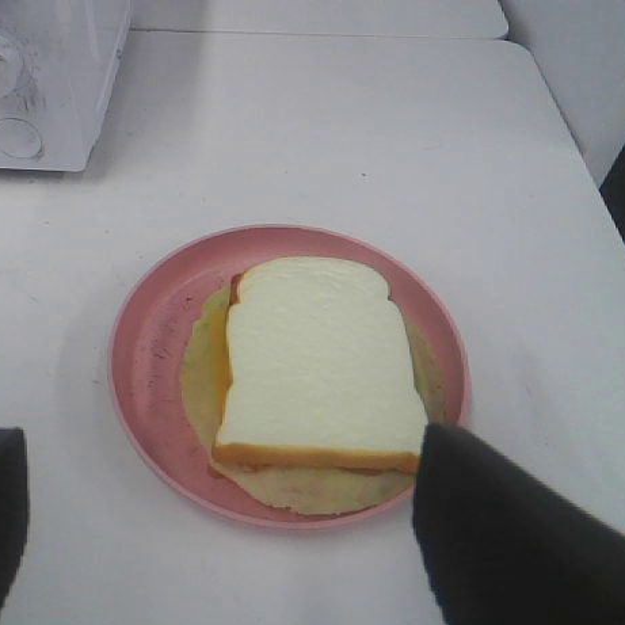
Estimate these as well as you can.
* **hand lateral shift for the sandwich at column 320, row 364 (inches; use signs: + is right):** 2.3
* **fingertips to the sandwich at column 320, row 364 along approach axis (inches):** 8.8
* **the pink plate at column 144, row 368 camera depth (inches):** 16.4
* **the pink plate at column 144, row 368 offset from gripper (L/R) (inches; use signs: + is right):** -1.7
